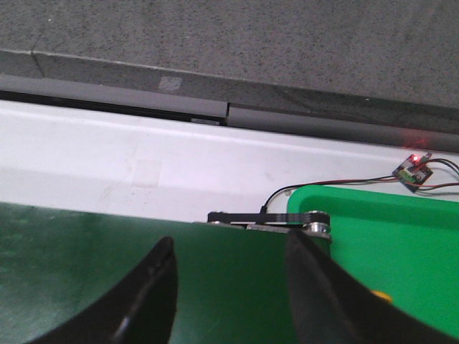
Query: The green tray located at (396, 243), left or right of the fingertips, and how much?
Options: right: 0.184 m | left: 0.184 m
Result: right: 0.184 m
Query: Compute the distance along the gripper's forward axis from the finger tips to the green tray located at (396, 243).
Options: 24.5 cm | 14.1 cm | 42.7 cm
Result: 24.5 cm
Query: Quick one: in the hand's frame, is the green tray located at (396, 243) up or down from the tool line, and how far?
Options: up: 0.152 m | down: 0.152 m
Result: down: 0.152 m
